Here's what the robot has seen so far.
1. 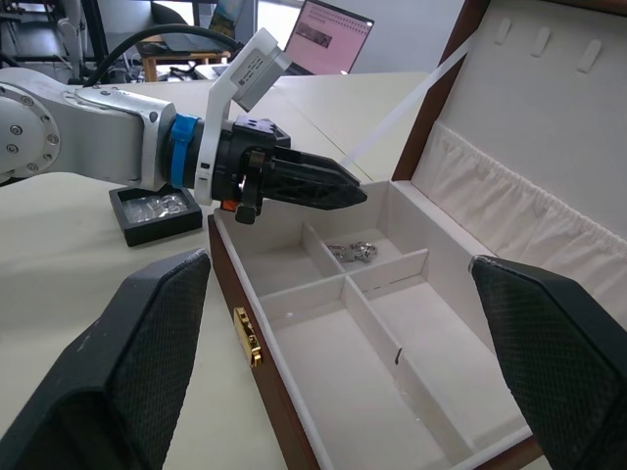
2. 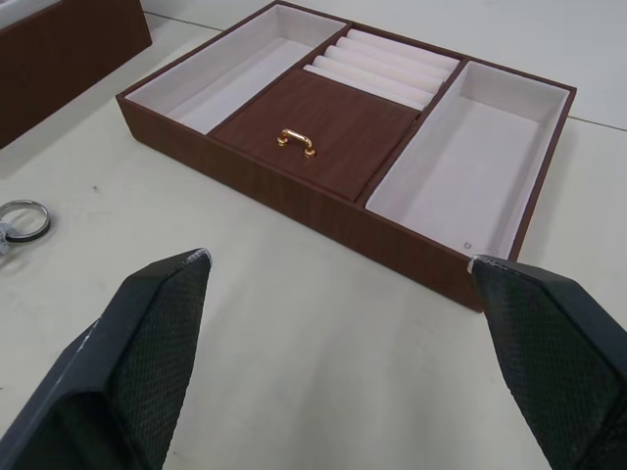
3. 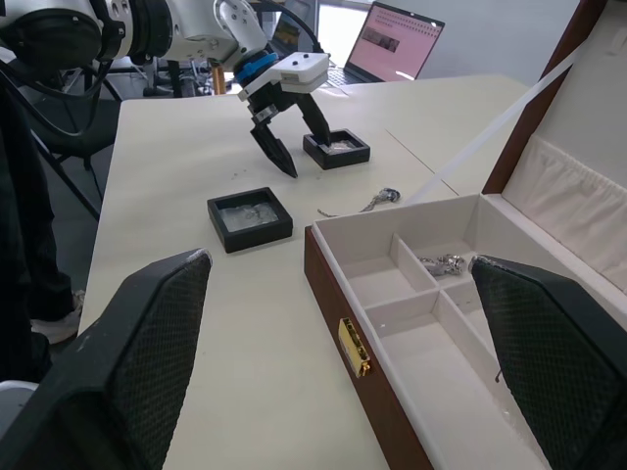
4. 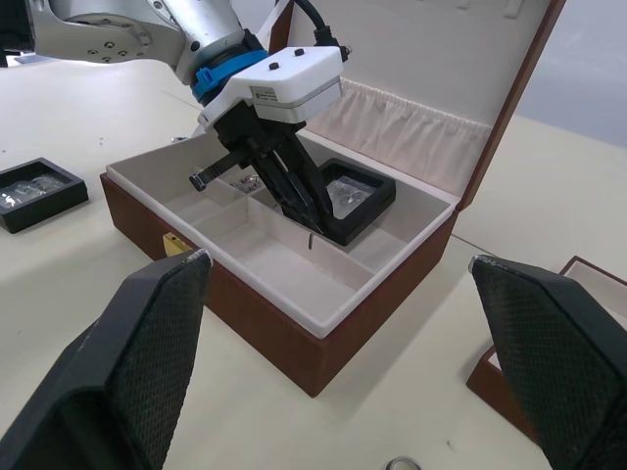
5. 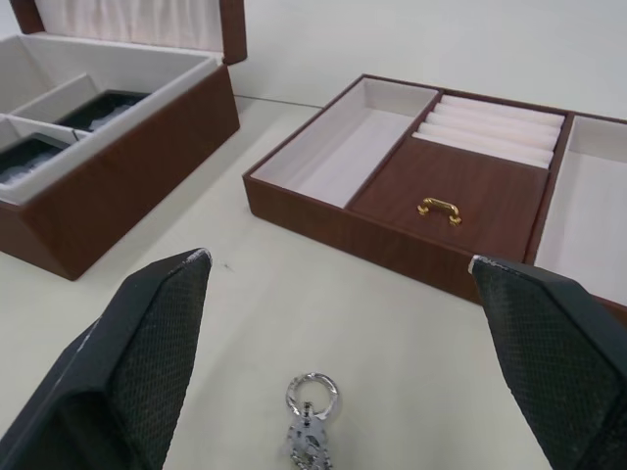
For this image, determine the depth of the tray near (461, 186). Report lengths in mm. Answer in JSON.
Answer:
{"value_mm": 205}
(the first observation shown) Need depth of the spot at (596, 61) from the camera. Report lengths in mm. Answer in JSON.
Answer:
{"value_mm": 227}
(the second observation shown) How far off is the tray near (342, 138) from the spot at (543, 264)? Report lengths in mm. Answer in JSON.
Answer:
{"value_mm": 119}
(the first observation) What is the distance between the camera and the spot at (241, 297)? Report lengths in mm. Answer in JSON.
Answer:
{"value_mm": 241}
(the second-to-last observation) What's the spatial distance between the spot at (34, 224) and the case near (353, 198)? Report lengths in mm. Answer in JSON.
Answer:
{"value_mm": 270}
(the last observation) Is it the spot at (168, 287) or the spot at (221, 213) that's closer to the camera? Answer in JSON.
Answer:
{"value": "spot at (168, 287)"}
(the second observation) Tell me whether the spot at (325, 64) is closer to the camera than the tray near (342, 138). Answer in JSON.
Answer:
{"value": false}
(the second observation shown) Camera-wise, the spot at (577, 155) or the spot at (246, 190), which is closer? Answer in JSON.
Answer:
{"value": "spot at (246, 190)"}
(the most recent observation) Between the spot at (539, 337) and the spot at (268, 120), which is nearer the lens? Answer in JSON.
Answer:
{"value": "spot at (539, 337)"}
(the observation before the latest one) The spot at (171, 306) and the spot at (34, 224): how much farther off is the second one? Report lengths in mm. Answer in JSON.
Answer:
{"value_mm": 246}
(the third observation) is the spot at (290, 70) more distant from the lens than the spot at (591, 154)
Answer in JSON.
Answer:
{"value": true}
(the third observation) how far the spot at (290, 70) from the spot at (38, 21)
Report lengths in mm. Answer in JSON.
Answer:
{"value_mm": 211}
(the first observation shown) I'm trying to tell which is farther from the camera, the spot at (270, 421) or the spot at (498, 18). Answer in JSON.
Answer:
{"value": "spot at (498, 18)"}
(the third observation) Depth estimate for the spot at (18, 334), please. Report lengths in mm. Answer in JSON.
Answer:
{"value_mm": 778}
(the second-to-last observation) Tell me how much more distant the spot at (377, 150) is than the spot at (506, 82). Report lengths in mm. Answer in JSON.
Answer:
{"value_mm": 78}
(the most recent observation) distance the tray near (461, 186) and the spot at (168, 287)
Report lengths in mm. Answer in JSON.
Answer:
{"value_mm": 173}
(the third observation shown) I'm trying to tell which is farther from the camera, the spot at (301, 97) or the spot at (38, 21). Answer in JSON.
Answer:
{"value": "spot at (301, 97)"}
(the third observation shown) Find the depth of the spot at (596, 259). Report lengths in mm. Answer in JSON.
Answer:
{"value_mm": 280}
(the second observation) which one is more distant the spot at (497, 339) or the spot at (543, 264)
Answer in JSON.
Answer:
{"value": "spot at (543, 264)"}
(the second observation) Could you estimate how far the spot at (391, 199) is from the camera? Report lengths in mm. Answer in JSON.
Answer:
{"value_mm": 204}
